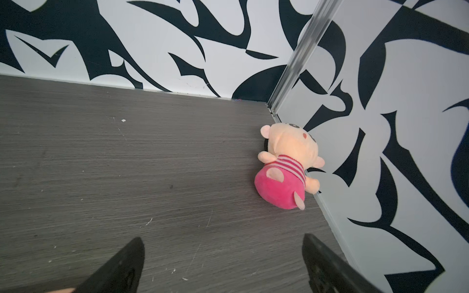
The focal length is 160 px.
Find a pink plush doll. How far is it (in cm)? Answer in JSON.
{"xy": [282, 182], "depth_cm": 27.7}
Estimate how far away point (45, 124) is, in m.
0.299
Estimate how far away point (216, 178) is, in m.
0.325
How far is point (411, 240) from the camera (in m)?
0.269
